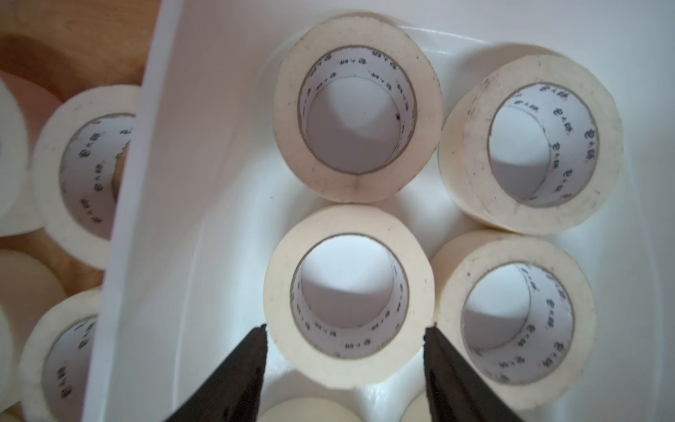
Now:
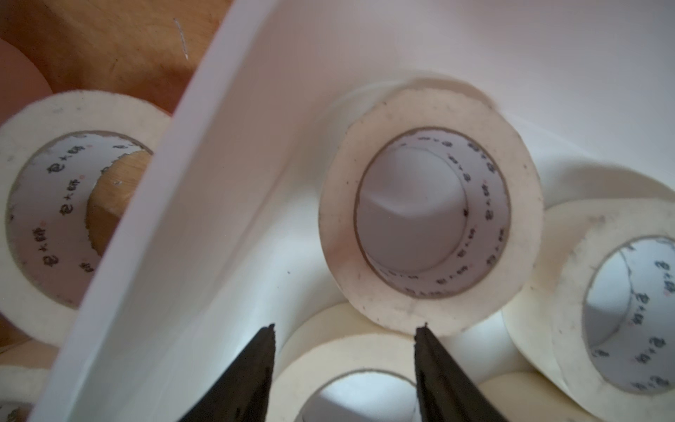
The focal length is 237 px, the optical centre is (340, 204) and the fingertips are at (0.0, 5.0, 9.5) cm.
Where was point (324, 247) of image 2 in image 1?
[283, 155]
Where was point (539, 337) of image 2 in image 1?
[463, 185]
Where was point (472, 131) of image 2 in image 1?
[371, 42]
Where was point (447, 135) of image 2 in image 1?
[355, 51]
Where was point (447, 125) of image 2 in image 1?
[351, 42]
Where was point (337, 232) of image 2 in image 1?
[290, 142]
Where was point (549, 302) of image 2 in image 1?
[462, 155]
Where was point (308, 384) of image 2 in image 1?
[295, 254]
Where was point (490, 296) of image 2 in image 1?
[414, 160]
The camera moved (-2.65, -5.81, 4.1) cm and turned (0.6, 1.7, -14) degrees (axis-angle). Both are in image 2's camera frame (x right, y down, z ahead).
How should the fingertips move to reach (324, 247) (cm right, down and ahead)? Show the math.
Match in image 1: (283, 155)
Lens distortion: small
Without the rotation = (283, 155) rotated by (-0.6, -1.7, 14) degrees = (289, 144)
Disparity in y = 144 - 247 = -103 px
Pixels from centre = 144 - 204 = -60 px
Depth = (focal length * move down - pixels from centre * move ahead) / disparity = (237 * (-5.81) - (-60) * 4.1) / (-103) = (-1376.97 - (-246)) / (-103) = -1130.97 / (-103) = 11.0 cm
Right of the camera = (x - centre x) * depth / focal length = (324 - 340) * 11.0 / 237 = -0.7 cm
Down from the camera = (y - centre y) * depth / focal length = (247 - 204) * 11.0 / 237 = 2.0 cm
From the fingertips = (right, down, depth) - fingertips = (-0.7, 2.0, 11.0) - (0.0, 5.0, 9.5) = (-0.7, -3.0, 1.5) cm
Between the fingers? no
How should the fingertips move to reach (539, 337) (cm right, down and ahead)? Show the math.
Match in image 1: (463, 185)
Lens distortion: small, but non-square pixels can throw off triangulation
Estimated depth: about 13.0 cm
Right of the camera: about 11.0 cm
Down from the camera: about 6.8 cm
From the fingertips = (right, down, depth) - fingertips = (11.0, 6.8, 13.0) - (0.0, 5.0, 9.5) = (11.0, 1.8, 3.5) cm
Between the fingers? no
